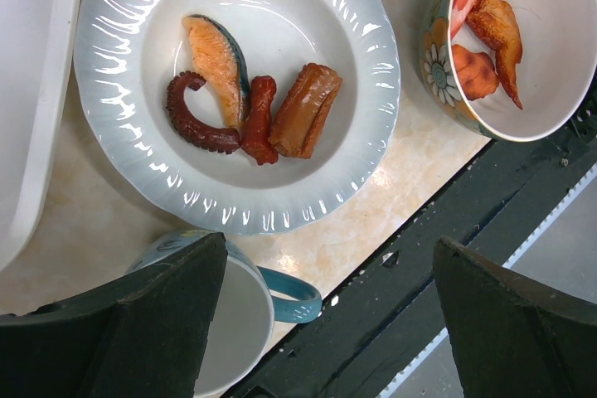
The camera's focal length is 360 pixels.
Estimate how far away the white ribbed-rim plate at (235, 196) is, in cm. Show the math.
Real span ≈ 20.3 cm
Edge pixels: (87, 117), (395, 117)
Span in the image = 395 - 87 = 308 px
Distance = focal length × real span / span in the image = 360 × 20.3 / 308 = 23.7 cm
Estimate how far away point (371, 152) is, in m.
0.271
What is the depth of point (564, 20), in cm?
30.1
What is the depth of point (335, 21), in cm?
25.5
